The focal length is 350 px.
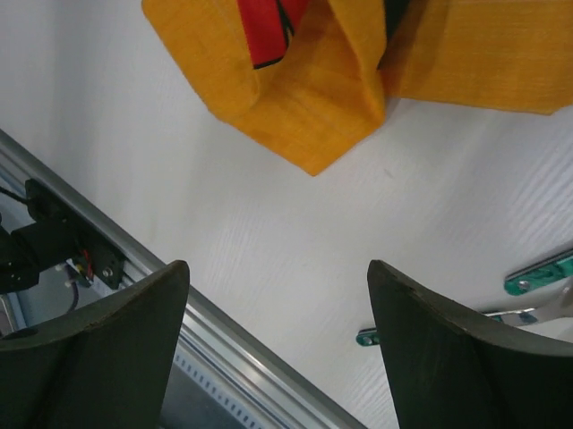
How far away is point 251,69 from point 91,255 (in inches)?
15.96

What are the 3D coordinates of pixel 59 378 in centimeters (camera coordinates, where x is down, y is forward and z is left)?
(2.9, 6.2, 4.1)

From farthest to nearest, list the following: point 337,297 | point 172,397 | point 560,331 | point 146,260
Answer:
point 172,397
point 146,260
point 337,297
point 560,331

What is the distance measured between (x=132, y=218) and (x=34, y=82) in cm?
19.7

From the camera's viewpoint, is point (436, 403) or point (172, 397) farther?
point (172, 397)

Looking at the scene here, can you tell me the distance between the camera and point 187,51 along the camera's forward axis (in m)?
0.202

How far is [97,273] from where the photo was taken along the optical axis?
48.9cm

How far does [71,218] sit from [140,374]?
1.475 feet

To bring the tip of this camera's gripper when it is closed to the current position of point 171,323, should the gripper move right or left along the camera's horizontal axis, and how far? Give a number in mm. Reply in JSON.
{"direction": "left", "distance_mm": 37}

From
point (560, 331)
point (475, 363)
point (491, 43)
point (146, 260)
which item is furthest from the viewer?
point (146, 260)

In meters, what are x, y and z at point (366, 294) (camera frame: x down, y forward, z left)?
(0.062, 0.284, -0.065)

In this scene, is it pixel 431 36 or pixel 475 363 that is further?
pixel 431 36

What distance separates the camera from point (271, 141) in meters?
0.250

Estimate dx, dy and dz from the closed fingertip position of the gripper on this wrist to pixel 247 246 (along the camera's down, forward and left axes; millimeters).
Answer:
(7, 183, 33)

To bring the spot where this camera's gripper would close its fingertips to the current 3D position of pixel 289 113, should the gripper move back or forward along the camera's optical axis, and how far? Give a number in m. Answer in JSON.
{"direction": "forward", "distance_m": 0.083}

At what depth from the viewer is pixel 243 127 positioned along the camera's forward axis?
24.4 centimetres

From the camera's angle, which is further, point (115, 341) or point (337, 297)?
point (337, 297)

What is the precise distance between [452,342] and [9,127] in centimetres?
60.6

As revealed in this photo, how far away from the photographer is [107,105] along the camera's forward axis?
35.6 centimetres

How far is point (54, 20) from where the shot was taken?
34.8 cm

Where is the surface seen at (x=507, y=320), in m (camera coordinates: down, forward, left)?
(0.068, 0.230, -0.146)

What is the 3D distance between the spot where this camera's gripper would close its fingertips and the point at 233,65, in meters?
0.114

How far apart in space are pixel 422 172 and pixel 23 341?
8.49 inches

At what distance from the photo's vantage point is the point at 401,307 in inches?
4.29

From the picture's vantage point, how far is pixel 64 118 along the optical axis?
0.405 metres

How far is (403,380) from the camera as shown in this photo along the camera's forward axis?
0.353ft

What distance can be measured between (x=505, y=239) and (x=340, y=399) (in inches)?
9.11
